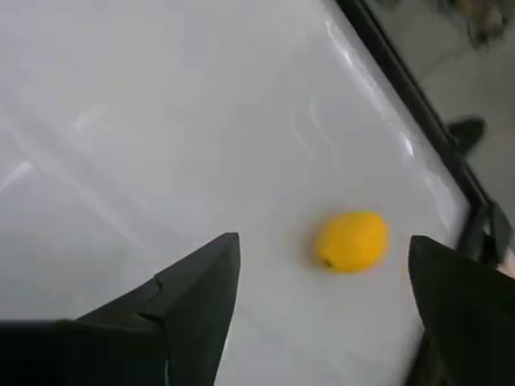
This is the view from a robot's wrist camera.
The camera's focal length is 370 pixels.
The lateral move that lines the hand up with the yellow fruit is 0.035 m right.
Moving straight along its axis, the tool tip reaches the level of the yellow fruit after 0.166 m.
